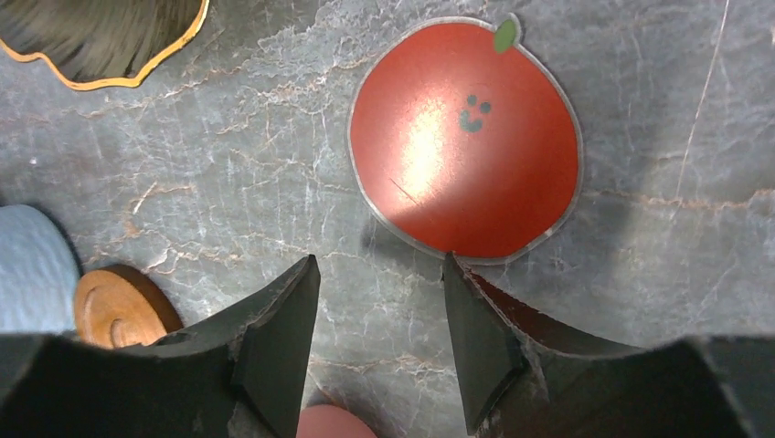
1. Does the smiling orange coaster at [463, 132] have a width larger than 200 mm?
No.
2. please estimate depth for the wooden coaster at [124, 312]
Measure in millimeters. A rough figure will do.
252 mm.
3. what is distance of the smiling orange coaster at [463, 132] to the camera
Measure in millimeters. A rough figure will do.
139 mm.
